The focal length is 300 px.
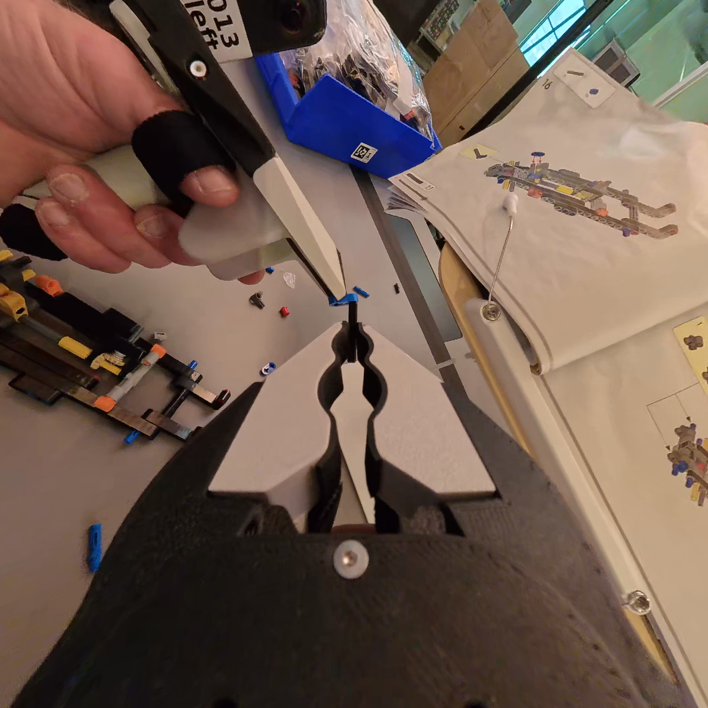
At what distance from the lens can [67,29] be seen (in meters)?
0.107

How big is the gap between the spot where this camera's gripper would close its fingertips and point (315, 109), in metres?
0.396

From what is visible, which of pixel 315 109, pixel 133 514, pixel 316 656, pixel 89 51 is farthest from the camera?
pixel 315 109

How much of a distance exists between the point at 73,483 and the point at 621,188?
1.322 feet

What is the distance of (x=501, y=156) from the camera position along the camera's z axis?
25.7 cm

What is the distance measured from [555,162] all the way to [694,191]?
87 millimetres

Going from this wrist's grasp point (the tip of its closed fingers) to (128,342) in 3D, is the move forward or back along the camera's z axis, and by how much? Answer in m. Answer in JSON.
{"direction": "forward", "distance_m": 0.049}

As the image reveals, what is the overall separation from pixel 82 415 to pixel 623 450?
347mm

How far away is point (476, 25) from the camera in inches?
97.11

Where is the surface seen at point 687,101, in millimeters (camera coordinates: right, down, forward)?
(3566, -2697, 3179)

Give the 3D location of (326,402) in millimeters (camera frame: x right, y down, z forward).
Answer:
(-9, 16, 94)

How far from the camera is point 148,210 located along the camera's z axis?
14.5 centimetres

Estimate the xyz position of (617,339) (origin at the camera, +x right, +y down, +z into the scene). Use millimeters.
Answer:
(165, -9, 187)

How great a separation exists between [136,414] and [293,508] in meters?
0.194

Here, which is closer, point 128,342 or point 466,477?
point 466,477

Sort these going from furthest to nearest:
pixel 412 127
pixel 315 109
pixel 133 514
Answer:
pixel 412 127, pixel 315 109, pixel 133 514

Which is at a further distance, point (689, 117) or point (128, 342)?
point (689, 117)

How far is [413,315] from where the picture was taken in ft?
1.534

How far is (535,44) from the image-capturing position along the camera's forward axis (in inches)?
165.72

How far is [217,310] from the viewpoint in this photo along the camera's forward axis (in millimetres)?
272

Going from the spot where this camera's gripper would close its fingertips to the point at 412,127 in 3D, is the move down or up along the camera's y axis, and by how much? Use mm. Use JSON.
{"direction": "up", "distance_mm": 370}

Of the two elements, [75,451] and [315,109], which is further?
[315,109]

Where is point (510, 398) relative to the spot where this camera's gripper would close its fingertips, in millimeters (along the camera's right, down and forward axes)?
(107, 45, 50)

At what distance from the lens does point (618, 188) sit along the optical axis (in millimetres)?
208

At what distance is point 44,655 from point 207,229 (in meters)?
0.224

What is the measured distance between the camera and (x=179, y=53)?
109 mm

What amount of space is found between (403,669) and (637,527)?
0.235 m
